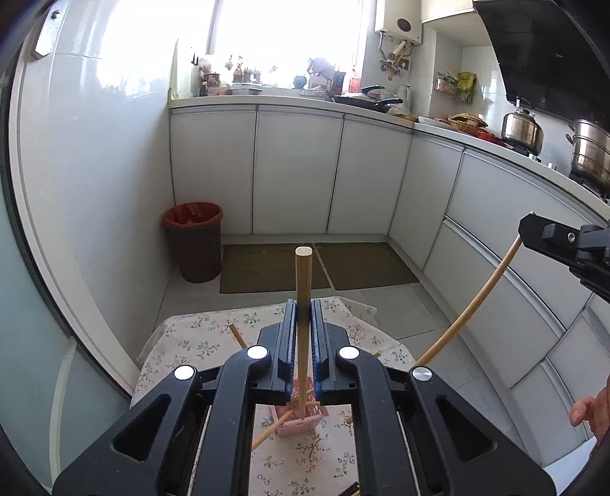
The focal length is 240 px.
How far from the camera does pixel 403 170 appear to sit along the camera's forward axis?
117.2 centimetres

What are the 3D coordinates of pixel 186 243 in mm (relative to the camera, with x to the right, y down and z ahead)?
(-473, -24, 855)

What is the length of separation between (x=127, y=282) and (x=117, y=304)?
3.58 inches

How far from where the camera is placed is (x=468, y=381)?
642mm

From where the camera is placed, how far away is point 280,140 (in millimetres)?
979

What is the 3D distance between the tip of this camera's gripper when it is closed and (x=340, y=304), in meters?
0.480

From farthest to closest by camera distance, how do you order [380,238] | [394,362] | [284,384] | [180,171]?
[380,238]
[180,171]
[394,362]
[284,384]

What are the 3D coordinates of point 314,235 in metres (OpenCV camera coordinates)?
(0.053, -0.080, 1.321)

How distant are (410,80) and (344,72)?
0.523 metres

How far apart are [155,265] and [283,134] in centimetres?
78.2

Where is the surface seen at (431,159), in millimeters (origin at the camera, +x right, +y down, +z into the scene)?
(609, -434, 956)

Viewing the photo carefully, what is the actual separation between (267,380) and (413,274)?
1.294m

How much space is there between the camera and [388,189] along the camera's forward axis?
1.225 m

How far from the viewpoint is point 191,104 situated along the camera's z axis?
78.3 centimetres

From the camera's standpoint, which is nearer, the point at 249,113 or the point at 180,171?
the point at 249,113

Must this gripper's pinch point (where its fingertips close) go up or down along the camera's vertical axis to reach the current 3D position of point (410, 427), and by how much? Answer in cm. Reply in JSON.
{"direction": "down", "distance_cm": 2.1}

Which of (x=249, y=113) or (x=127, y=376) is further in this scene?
(x=249, y=113)

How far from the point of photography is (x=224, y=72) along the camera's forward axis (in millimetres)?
1156

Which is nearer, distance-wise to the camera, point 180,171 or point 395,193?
point 180,171

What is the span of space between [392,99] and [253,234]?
100.7 centimetres

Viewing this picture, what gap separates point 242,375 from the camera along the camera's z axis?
66mm

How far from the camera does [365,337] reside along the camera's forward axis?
1.700 feet

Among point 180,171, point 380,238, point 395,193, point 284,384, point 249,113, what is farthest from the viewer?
point 380,238

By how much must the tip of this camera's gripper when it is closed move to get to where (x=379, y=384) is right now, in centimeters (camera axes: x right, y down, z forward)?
(2.4, 0.8, -6.7)

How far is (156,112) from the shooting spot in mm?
660

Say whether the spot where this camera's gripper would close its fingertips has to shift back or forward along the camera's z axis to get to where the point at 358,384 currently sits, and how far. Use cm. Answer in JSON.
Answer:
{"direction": "back", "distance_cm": 6.5}

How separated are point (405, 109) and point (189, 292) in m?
1.708
